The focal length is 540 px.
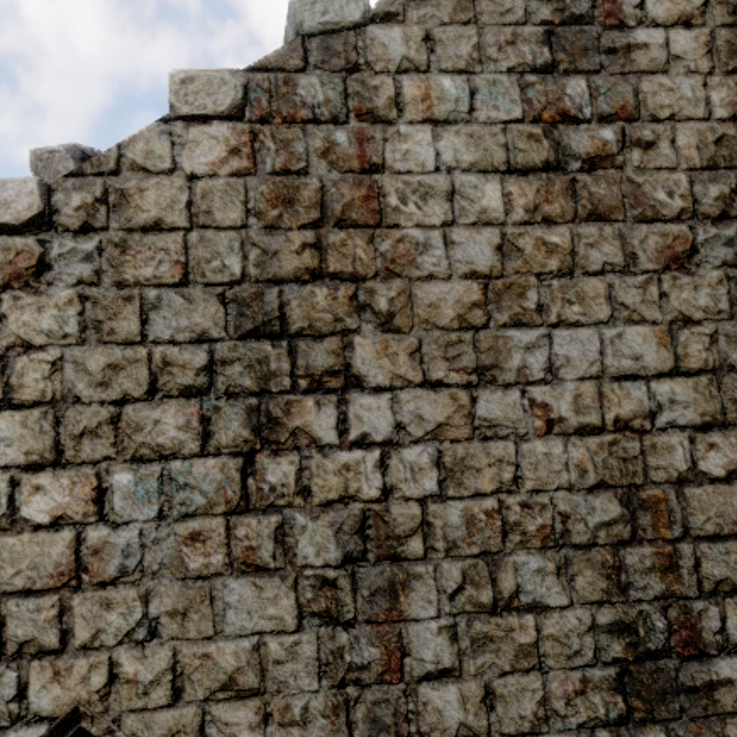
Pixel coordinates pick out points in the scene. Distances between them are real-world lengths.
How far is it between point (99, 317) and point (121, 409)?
0.77 meters

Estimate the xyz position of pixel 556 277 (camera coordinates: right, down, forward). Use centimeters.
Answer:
(164, -80, 511)

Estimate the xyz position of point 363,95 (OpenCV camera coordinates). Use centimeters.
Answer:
(-7, -243, 498)

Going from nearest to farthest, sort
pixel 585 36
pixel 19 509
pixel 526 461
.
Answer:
pixel 19 509 < pixel 526 461 < pixel 585 36

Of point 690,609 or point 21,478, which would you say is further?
point 690,609

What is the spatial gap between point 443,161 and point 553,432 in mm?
2579

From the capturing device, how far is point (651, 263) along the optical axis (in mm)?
5318

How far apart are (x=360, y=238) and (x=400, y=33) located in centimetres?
198

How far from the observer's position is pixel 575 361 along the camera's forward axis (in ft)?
16.5

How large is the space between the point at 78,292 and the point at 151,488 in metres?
1.70

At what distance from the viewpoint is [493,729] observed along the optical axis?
437 centimetres

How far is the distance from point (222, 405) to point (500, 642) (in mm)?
2982

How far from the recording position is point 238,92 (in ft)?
15.4

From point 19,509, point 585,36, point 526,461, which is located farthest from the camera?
point 585,36

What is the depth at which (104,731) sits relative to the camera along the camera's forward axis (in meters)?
3.80

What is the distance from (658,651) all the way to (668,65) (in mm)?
5296

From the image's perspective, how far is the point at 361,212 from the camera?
4.82 metres

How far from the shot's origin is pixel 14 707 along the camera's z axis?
11.9 feet

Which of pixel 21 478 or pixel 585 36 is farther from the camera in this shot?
pixel 585 36

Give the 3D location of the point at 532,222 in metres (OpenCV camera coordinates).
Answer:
(1.43, -1.29, 5.14)

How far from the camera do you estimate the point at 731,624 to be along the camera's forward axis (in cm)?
493

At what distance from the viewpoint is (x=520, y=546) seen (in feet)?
15.3

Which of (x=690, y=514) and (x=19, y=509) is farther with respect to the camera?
(x=690, y=514)
